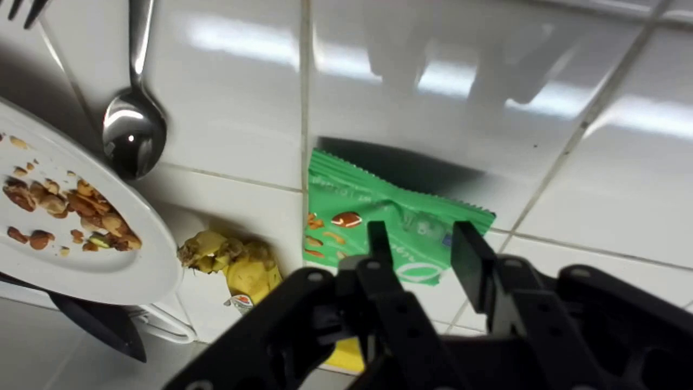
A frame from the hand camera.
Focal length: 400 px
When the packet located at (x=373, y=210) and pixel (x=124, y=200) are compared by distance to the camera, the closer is the packet located at (x=373, y=210).
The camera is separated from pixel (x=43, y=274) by 30.3 centimeters.
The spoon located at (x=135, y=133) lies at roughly 18.7 centimeters from the camera.
